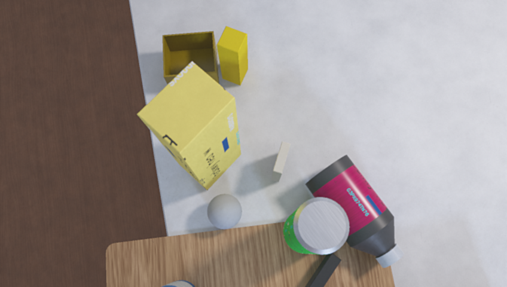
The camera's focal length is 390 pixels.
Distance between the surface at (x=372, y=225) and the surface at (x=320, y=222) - 10.0 cm
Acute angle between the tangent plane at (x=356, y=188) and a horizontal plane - 13 deg
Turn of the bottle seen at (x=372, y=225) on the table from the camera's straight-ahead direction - 35 deg
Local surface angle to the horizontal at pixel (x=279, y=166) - 0 deg
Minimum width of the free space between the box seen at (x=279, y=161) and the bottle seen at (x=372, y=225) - 3.1 cm
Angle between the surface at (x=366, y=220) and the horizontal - 10 deg
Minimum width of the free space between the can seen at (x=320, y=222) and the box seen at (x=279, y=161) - 4.4 cm
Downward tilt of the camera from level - 75 deg
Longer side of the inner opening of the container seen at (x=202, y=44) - 6.4 cm
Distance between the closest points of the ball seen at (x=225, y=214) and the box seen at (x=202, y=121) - 1.7 cm
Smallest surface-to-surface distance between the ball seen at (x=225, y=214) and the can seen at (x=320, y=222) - 5.4 cm
